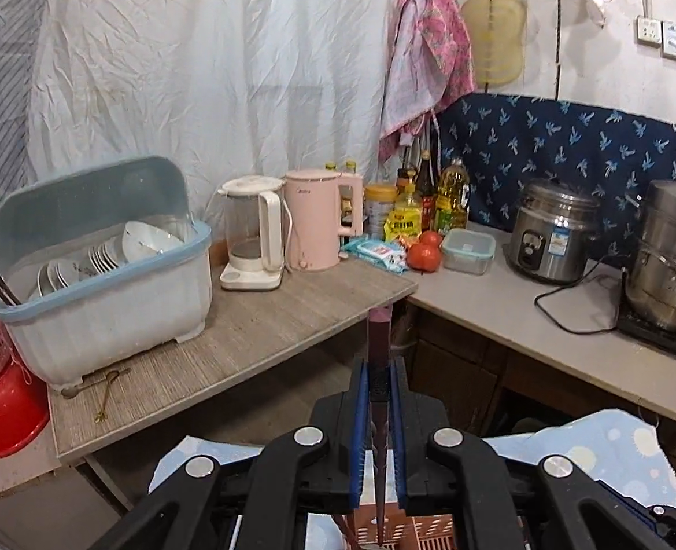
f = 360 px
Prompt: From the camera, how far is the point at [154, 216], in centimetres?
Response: ~64.3 centimetres.

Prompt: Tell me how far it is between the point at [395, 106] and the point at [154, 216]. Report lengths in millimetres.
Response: ~855 millimetres.

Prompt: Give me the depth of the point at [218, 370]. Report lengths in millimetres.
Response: ~544 millimetres.

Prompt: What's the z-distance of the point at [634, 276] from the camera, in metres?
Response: ~0.637 metres.

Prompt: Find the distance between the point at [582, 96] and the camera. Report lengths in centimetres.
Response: ~89.4 centimetres.

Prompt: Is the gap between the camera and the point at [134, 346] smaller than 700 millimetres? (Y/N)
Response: Y.

